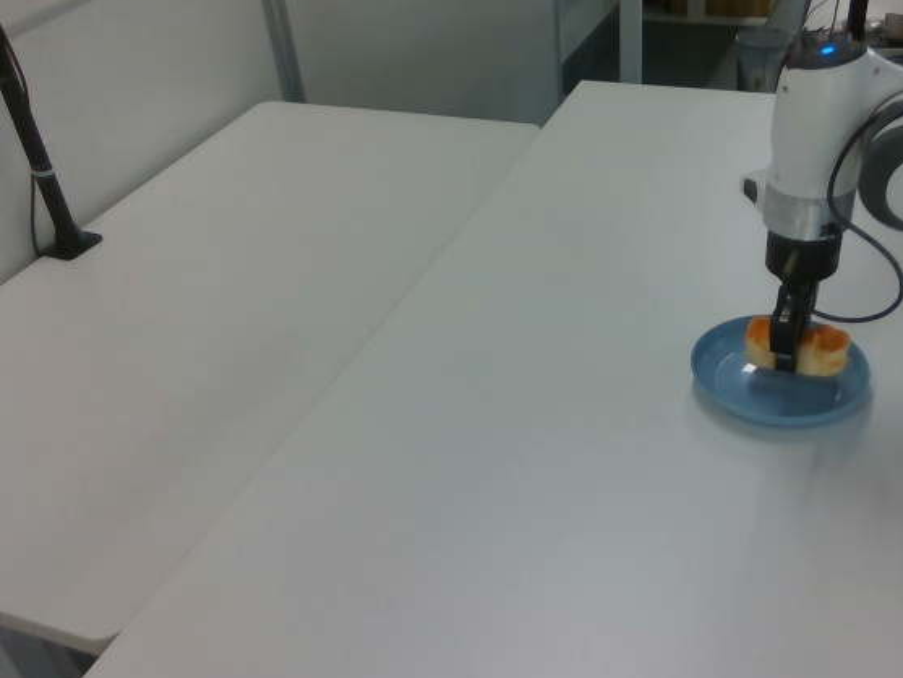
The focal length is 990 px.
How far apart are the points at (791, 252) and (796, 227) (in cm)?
3.5
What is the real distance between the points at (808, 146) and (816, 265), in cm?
13.5
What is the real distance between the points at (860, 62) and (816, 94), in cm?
4.6
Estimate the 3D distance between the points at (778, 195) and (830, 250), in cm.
8.4
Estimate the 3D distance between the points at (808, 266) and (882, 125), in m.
0.17
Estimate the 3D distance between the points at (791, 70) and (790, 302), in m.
0.24
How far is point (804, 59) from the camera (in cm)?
90.1
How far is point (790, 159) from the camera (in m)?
0.94
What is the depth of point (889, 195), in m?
0.84
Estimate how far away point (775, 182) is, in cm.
96.7
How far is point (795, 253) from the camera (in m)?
1.00
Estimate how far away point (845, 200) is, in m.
0.96
